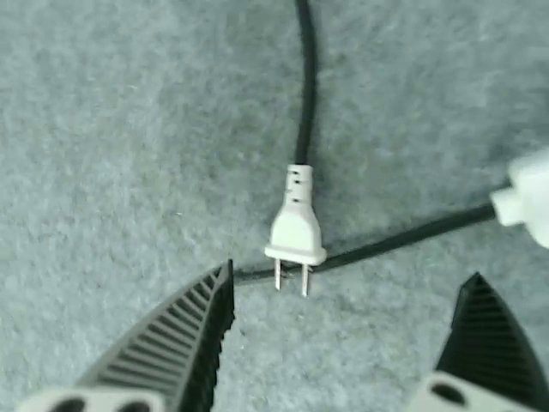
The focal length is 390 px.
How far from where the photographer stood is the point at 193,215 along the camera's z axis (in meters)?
0.191

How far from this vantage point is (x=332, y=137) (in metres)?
0.157

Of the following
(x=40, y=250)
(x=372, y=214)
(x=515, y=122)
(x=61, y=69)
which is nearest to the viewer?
(x=515, y=122)

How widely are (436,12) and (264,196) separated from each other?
95mm

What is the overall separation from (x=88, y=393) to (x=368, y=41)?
0.139m

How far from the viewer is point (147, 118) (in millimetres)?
191

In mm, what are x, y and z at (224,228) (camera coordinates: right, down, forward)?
(-23, 10, 186)

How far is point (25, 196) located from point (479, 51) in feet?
0.816

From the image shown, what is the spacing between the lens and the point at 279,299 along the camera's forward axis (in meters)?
0.181

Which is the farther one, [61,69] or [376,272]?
[61,69]

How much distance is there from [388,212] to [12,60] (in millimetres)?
220

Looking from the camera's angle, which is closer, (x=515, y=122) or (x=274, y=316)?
(x=515, y=122)

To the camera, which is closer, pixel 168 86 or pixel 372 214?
pixel 372 214

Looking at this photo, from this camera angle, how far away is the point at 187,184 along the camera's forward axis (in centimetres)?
18.9

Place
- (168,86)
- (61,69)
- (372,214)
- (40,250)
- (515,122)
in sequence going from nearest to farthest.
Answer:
(515,122) < (372,214) < (168,86) < (61,69) < (40,250)

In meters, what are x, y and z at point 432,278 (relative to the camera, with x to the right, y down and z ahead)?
(0.063, 0.028, 0.152)

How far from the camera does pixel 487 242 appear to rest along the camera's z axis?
0.142 meters

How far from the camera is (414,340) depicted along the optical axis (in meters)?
0.160

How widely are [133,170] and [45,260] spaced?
9.5 cm

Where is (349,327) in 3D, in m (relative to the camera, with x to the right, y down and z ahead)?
(0.034, 0.053, 0.170)

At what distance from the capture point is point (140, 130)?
19.4cm

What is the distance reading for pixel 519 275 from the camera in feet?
0.460

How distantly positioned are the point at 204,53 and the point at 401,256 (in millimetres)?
121
